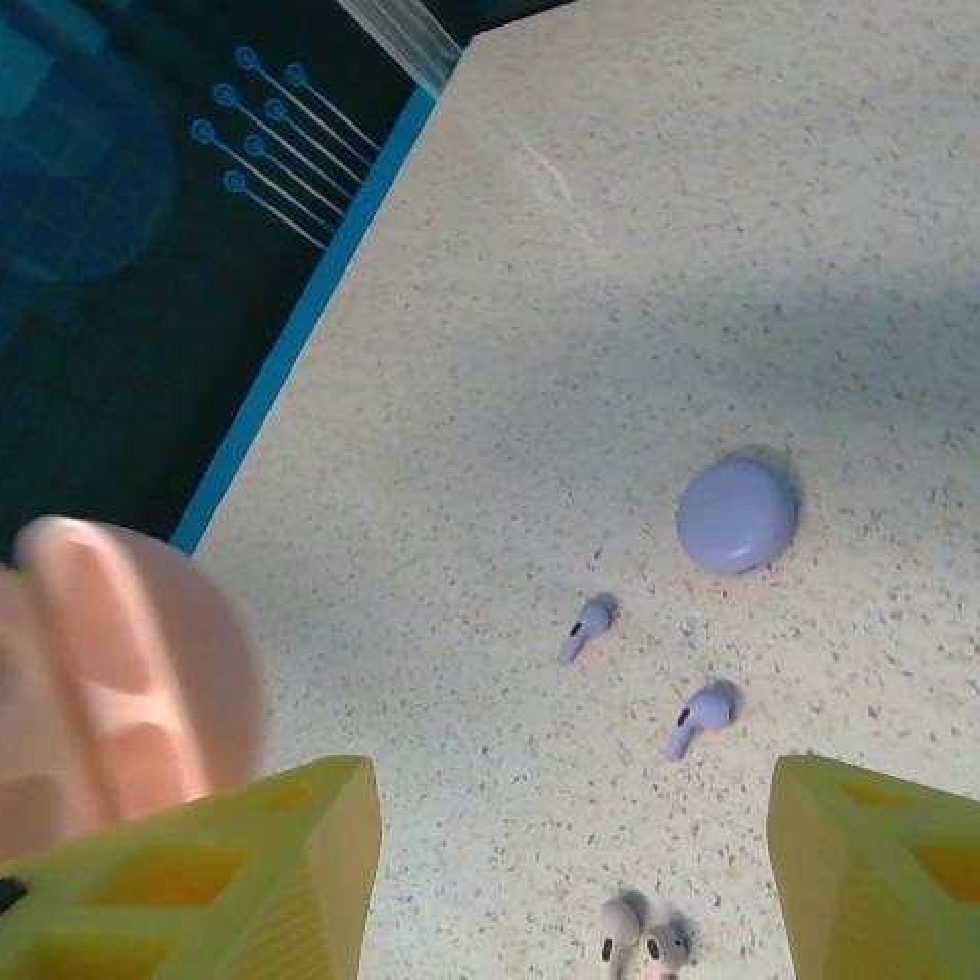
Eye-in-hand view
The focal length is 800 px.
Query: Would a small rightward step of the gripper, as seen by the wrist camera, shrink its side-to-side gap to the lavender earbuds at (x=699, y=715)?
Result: Yes.
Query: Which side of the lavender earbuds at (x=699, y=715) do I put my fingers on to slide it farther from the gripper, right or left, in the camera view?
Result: Left.
